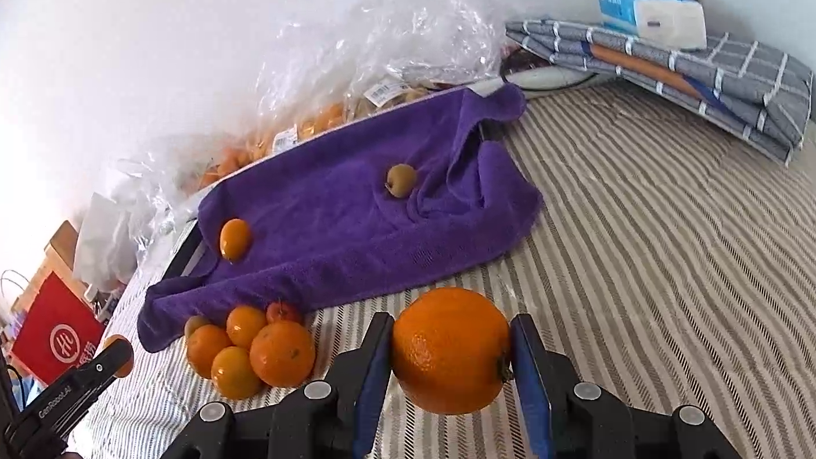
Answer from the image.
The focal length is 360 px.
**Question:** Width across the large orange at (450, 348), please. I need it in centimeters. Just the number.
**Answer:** 3.7

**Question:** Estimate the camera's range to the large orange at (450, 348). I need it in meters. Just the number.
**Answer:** 0.100

